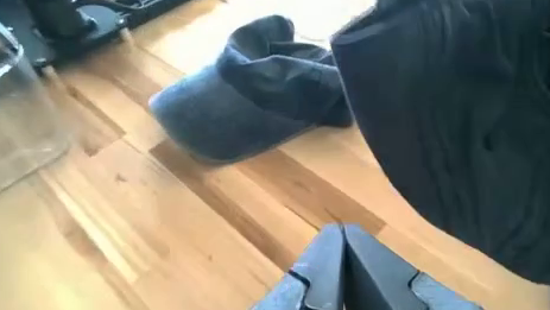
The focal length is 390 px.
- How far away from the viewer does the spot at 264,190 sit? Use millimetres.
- 350 mm
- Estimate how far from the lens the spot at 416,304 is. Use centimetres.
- 5.9 cm
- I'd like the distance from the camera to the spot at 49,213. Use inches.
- 14.3 in
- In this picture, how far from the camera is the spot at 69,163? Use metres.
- 0.403 m
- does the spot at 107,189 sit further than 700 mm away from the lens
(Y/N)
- N
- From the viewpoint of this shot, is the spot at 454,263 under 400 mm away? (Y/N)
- Y
